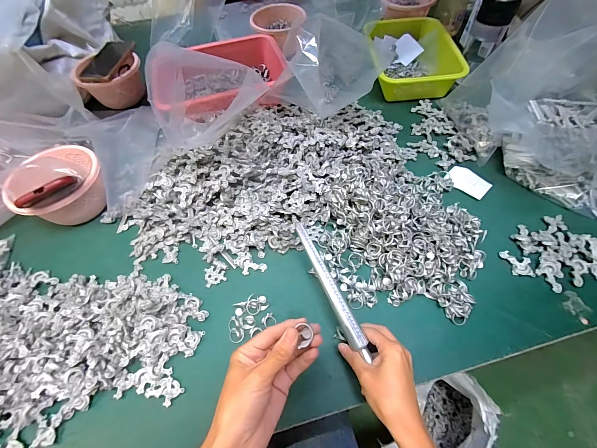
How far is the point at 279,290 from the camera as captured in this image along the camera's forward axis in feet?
1.482

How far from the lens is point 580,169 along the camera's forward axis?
0.471m

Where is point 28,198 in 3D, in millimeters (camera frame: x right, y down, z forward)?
(-393, -37, 418)

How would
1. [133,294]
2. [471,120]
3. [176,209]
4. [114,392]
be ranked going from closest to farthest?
[114,392] → [133,294] → [176,209] → [471,120]

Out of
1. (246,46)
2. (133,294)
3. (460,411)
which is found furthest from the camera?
(460,411)

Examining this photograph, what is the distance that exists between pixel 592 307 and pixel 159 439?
1.998ft

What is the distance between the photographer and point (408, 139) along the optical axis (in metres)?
0.612

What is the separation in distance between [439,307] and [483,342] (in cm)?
6.9

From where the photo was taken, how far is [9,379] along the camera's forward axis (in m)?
0.373

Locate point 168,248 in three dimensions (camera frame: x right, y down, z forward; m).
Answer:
(-0.227, 0.042, 0.498)

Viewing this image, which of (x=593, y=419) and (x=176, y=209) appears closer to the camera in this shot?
(x=176, y=209)

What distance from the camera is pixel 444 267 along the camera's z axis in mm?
436

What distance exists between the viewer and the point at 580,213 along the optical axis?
494mm

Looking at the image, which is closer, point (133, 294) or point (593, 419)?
point (133, 294)

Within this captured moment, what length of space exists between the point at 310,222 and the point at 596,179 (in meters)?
0.500

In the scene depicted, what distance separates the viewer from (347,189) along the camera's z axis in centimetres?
48.8

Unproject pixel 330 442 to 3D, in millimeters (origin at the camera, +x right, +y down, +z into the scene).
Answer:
(49, 336, 441)

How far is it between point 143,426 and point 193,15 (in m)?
0.872

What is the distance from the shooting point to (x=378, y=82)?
2.293 ft

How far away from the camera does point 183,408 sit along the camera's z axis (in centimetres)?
37.4

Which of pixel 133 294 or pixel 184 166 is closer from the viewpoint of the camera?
pixel 133 294

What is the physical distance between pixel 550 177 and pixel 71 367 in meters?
0.806

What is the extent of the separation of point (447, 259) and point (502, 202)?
0.183 m
